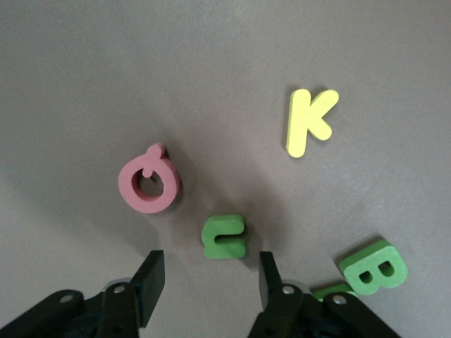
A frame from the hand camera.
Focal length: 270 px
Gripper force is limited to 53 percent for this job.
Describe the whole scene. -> Several colourful toy letters lie scattered on a plain grey surface, including a yellow K, a pink round letter and green pieces. Two black gripper fingers reach in from the bottom edge, and one of them partly covers a green piece near the green B.
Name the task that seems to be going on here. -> Picking up or sorting toy letters
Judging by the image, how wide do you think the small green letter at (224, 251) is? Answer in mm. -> My estimate is 25 millimeters.
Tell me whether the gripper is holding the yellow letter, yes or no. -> No, the yellow letter is lying on the surface away from the gripper.
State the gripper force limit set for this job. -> 53 percent
